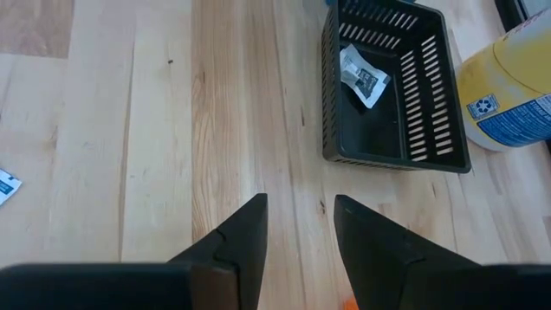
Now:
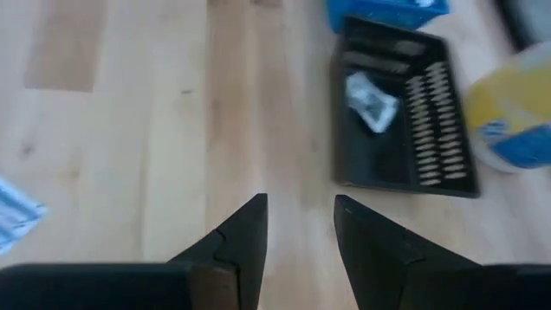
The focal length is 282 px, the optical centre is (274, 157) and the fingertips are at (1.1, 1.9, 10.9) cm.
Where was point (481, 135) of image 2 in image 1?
[471, 112]
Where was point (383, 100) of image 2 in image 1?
[373, 75]
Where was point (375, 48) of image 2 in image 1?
[368, 21]
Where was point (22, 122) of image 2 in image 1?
out of view
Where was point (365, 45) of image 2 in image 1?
[358, 17]
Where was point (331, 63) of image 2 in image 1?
[323, 35]
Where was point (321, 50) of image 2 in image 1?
[313, 21]
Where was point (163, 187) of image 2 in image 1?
[145, 161]
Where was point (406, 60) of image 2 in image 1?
[400, 34]
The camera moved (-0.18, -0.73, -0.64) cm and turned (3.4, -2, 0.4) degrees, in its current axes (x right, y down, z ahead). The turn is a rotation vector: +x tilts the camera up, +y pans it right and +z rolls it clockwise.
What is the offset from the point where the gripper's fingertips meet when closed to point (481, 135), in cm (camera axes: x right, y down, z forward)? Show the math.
Match in image 1: (471, 112)
Lens distortion: small
Corrected for the turn = (471, 112) rotated by (-3.4, 2, -0.4) degrees = (484, 127)
Shift in y = 127 - 135 = -8 px, too small to triangulate
Depth by eye ≈ 27.5 cm
Right of the camera ≈ 20.4 cm
Down from the camera ≈ -2.1 cm
Offset = (right, down, depth) - fingertips = (20.4, -2.1, 27.5) - (1.1, 1.9, 10.9) = (19.3, -4.0, 16.6) cm
Between the fingers? no
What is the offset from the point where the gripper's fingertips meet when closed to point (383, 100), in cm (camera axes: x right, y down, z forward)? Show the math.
Match in image 1: (373, 75)
Lens distortion: small
Corrected for the turn = (373, 75) rotated by (-3.4, 2, -0.4) degrees = (382, 91)
Shift in y = 91 - 100 = -9 px, too small to triangulate
Depth by eye ≈ 27.8 cm
Right of the camera = (x - centre x) × depth / focal length = (383 - 274) × 27.8 / 282 = 10.7 cm
Down from the camera = (y - centre y) × depth / focal length = (100 - 157) × 27.8 / 282 = -5.6 cm
Offset = (right, down, depth) - fingertips = (10.7, -5.6, 27.8) - (1.1, 1.9, 10.9) = (9.6, -7.5, 16.9) cm
Between the fingers? no
